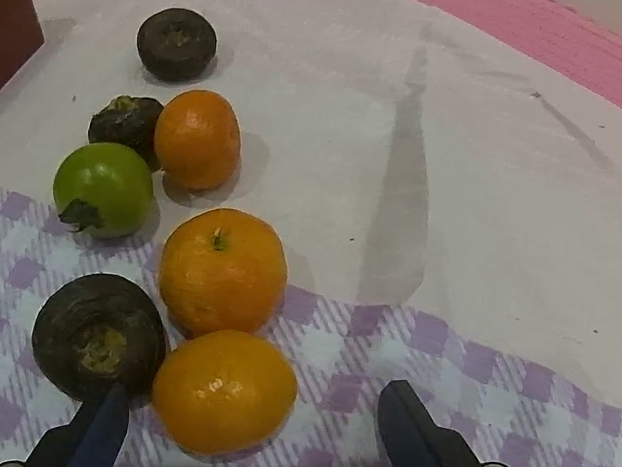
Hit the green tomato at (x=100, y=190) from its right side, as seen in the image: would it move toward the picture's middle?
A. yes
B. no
B.
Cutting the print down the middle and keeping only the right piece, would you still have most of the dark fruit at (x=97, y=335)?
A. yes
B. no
B.
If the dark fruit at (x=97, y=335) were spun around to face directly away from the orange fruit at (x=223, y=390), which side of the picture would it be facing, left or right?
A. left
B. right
A.
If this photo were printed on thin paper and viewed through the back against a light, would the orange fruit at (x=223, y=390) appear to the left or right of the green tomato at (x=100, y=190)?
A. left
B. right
A.
